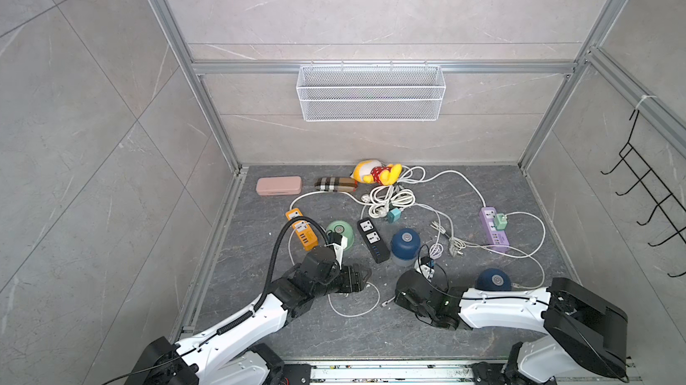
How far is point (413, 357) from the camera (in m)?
0.798
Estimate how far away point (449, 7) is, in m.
0.818
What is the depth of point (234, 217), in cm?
107.6
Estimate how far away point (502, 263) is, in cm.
96.4
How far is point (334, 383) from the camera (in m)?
0.763
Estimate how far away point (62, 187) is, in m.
0.560
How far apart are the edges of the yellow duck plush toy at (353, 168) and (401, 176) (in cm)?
19.1
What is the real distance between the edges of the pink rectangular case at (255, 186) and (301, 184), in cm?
17.2
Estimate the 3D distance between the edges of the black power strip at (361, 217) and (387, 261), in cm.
16.8
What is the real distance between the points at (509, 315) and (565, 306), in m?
0.087
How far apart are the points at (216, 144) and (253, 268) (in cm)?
50.4
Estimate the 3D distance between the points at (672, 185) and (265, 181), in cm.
118.3
